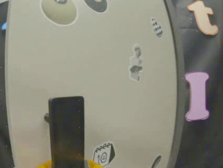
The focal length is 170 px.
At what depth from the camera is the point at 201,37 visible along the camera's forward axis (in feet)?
3.142

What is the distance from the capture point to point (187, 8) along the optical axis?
96.1cm

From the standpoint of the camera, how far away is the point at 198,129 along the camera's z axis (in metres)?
0.967

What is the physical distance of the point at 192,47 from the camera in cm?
96.5

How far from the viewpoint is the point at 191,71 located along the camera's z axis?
0.969 m
